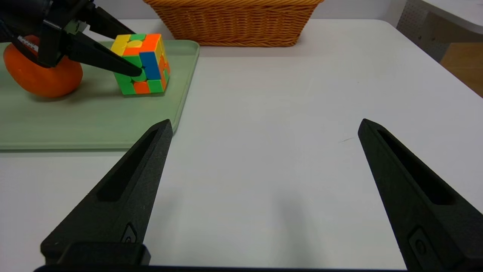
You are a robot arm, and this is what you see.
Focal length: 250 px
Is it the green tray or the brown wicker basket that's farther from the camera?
the brown wicker basket
